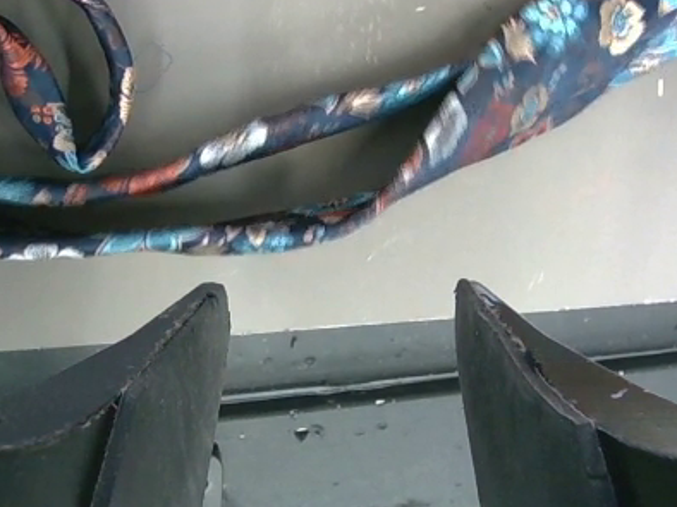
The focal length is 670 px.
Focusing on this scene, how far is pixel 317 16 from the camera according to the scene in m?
0.264

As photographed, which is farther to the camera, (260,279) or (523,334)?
(260,279)

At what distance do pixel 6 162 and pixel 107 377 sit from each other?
0.180 metres

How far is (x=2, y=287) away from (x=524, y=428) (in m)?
0.223

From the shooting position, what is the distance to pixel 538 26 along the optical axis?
0.270 meters

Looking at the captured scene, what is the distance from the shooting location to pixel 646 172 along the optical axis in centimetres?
34.9

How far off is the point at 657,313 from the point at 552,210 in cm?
11.1

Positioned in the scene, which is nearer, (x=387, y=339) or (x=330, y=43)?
(x=330, y=43)

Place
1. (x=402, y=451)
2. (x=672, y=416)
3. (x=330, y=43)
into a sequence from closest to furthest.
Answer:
(x=672, y=416), (x=330, y=43), (x=402, y=451)

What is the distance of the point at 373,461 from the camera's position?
0.338 metres

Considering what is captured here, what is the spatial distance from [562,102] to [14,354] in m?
0.250

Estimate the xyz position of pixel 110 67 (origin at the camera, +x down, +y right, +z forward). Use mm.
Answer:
(-66, -81, 233)

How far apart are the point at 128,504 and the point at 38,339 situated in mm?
204

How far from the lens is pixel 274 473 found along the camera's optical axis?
320mm

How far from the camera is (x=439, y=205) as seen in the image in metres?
0.311

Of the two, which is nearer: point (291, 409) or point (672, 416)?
point (672, 416)

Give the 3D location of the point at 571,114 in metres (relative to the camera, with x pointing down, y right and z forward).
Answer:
(-0.064, 0.106, 0.303)

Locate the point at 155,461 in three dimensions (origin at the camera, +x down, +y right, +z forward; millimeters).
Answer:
(29, -26, 96)

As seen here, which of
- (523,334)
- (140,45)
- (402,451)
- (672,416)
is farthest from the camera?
(402,451)

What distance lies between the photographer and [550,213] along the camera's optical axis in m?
0.334

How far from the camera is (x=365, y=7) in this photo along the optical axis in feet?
0.886

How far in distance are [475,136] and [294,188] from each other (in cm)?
7.8

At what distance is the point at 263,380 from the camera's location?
31.5cm
